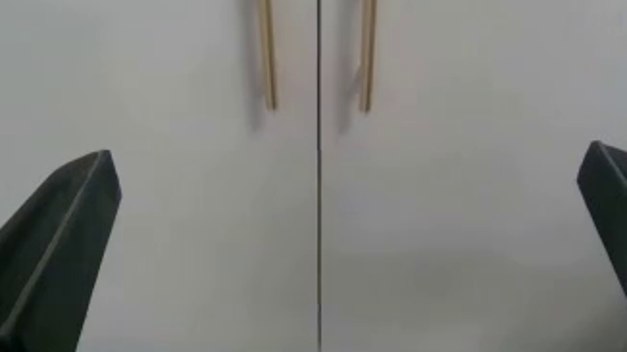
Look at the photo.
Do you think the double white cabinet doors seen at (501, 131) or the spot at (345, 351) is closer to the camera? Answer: The double white cabinet doors seen at (501, 131)
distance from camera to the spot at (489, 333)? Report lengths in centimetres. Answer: 85.1 cm
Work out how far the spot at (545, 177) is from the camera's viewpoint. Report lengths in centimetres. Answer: 65.0 cm
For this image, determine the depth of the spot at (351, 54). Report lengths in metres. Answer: 0.554 m
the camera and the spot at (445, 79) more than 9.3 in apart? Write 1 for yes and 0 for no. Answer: 1
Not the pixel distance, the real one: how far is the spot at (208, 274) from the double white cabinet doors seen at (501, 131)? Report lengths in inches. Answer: 15.5 in
